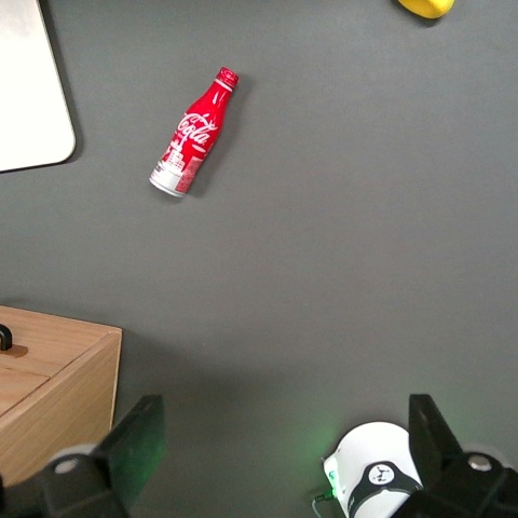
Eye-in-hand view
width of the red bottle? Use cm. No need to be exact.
~5 cm
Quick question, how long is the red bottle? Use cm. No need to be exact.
~19 cm
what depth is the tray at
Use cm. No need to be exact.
~59 cm
